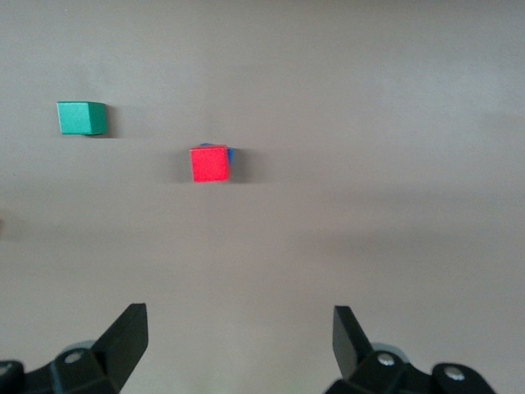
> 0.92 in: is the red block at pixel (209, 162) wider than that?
yep
